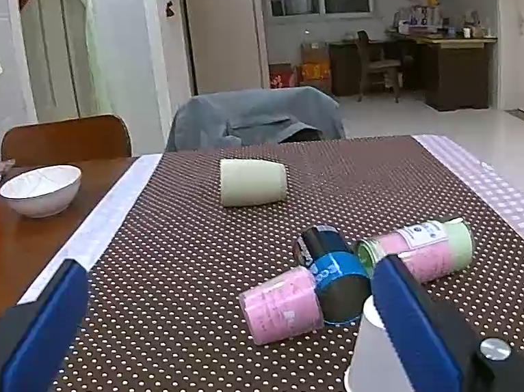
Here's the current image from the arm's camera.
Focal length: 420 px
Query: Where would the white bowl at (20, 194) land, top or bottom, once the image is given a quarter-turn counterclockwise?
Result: Bottom
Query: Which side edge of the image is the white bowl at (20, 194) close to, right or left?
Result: Left
